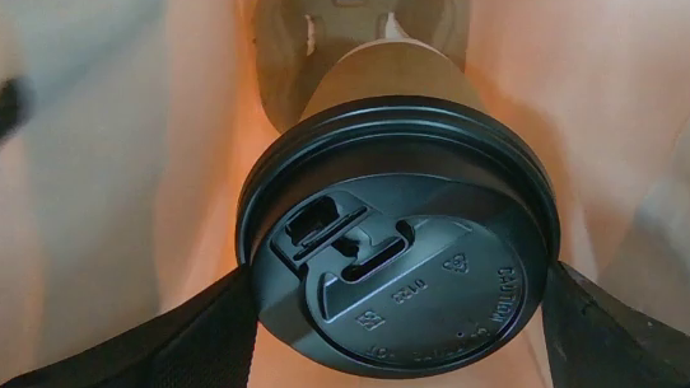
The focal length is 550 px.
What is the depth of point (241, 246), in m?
0.139
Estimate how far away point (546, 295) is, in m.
0.139
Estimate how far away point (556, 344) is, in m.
0.131
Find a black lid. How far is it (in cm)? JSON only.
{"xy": [399, 227], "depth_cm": 13.1}
